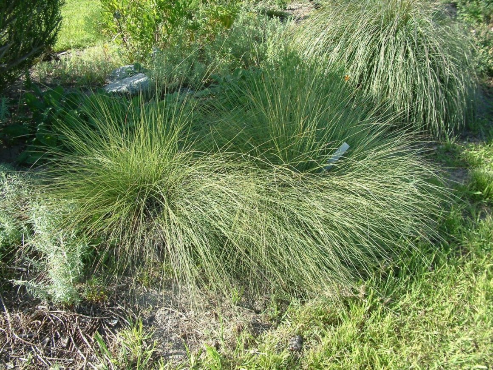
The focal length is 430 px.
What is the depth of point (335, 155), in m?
2.879
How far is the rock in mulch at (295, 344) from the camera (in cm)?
233.2
